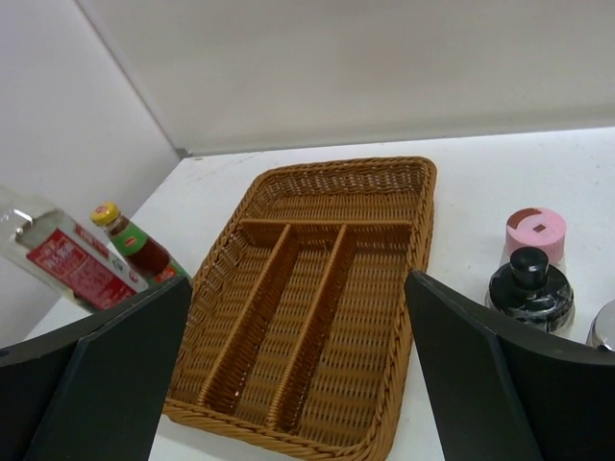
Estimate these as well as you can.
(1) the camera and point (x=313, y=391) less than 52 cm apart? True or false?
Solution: true
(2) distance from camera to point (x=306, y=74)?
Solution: 68.6 cm
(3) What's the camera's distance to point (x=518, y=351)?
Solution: 7.0 cm
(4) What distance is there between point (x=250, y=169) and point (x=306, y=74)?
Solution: 21.7 cm
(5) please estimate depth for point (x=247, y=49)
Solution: 69.1 cm
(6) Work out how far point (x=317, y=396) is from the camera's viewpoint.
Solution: 38.9 cm
